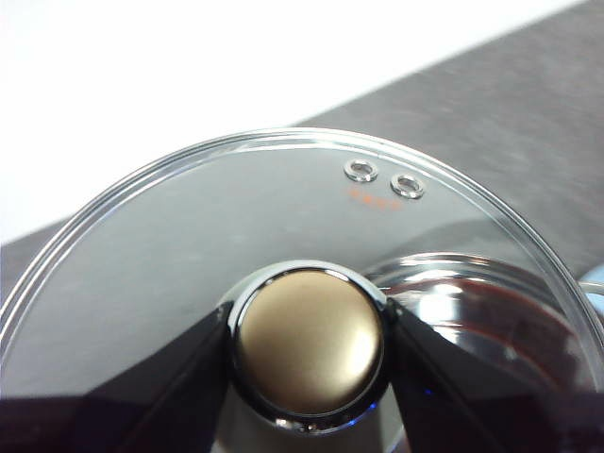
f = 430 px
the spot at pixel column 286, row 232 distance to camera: 17.2 centimetres.
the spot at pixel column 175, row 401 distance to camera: 8.3 centimetres.
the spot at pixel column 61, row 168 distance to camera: 66.7 centimetres.
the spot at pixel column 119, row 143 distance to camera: 67.8 centimetres.
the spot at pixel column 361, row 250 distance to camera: 17.0 centimetres.
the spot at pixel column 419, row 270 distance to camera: 16.8 centimetres.
